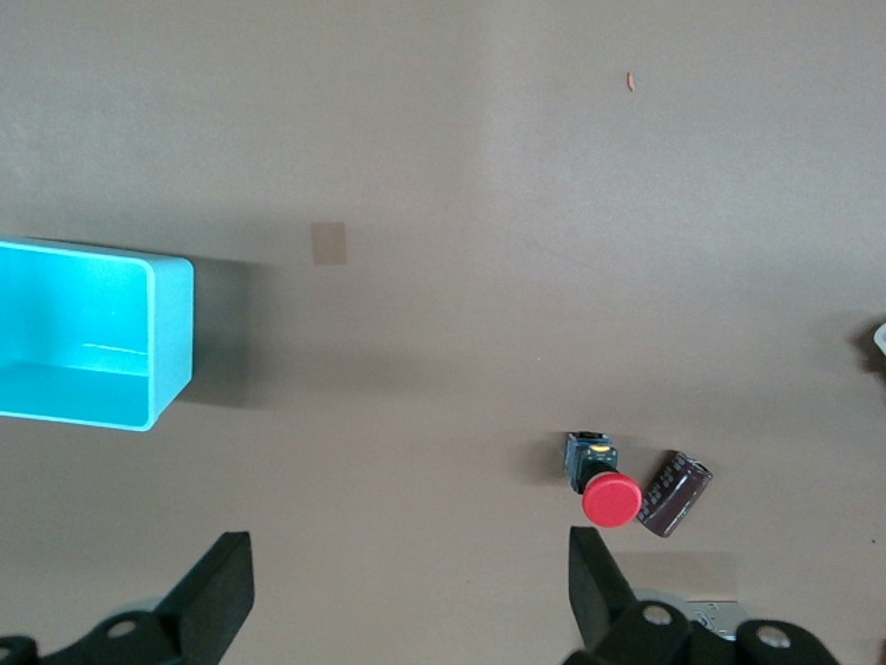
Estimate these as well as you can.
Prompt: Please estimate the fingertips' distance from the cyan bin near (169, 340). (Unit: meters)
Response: 0.255 meters

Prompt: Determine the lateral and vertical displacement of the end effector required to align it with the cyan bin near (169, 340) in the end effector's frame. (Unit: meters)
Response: left 0.170 meters / up 0.045 meters

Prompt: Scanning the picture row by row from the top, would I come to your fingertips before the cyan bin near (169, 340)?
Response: no

